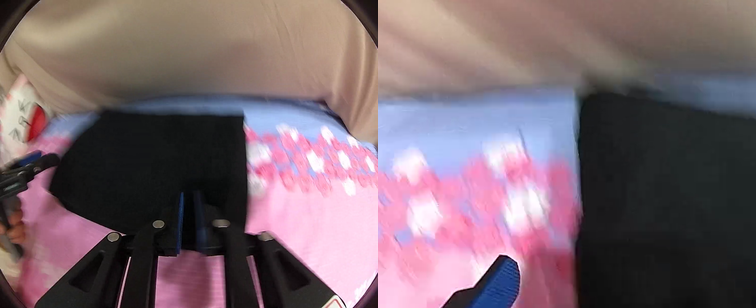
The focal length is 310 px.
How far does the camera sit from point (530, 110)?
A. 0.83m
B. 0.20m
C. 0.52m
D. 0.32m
D
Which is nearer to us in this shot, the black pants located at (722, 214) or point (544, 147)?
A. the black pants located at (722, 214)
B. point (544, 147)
A
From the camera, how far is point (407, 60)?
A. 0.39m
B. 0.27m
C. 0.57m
B
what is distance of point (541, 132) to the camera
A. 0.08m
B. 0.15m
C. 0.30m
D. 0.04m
C
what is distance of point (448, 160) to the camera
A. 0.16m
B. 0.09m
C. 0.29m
C
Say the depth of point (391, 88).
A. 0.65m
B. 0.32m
B
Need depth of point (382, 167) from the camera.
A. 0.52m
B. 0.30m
B
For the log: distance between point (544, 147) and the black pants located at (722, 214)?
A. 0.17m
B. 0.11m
A
